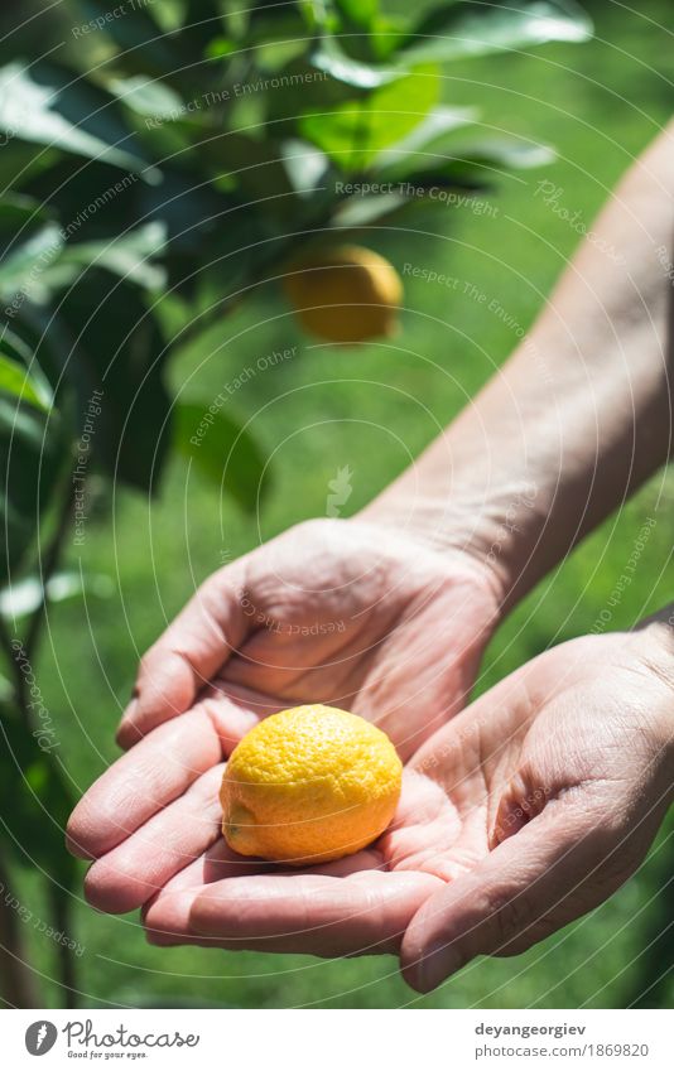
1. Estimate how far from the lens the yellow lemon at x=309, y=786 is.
It's 24.1 inches away.
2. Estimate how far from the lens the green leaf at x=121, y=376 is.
It's 26.1 inches away.
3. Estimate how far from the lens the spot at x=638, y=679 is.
It's 23.8 inches away.
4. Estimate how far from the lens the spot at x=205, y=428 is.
It's 28.8 inches away.
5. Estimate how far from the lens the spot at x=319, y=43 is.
It's 24.9 inches away.
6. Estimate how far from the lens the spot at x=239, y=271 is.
It's 26.2 inches away.
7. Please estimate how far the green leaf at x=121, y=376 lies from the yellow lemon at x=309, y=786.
About 7.0 inches apart.
